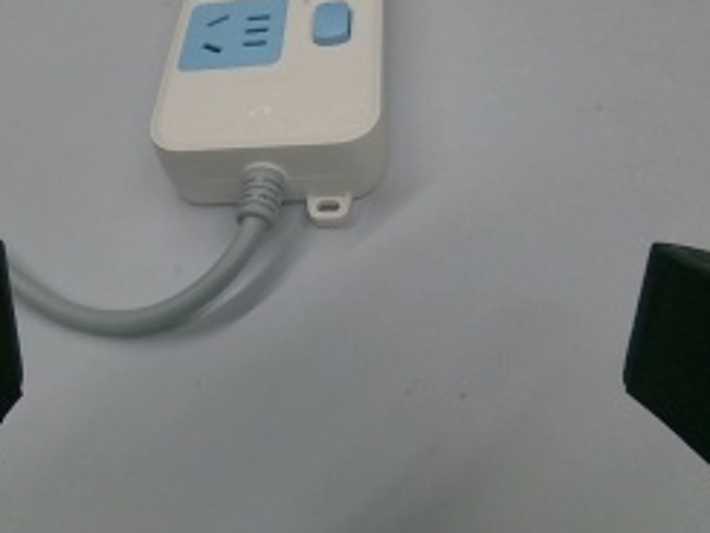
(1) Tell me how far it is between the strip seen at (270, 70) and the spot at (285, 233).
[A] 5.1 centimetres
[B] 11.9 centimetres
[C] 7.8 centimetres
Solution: A
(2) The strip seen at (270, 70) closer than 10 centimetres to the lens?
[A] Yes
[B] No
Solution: B
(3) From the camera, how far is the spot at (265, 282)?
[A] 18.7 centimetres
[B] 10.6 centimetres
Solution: A
